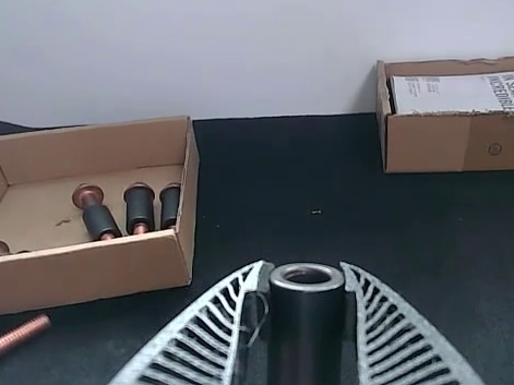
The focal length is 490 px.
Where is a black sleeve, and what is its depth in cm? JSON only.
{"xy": [306, 345], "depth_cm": 12.1}
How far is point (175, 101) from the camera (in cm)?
48.6
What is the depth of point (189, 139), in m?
0.399
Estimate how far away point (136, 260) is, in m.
0.291
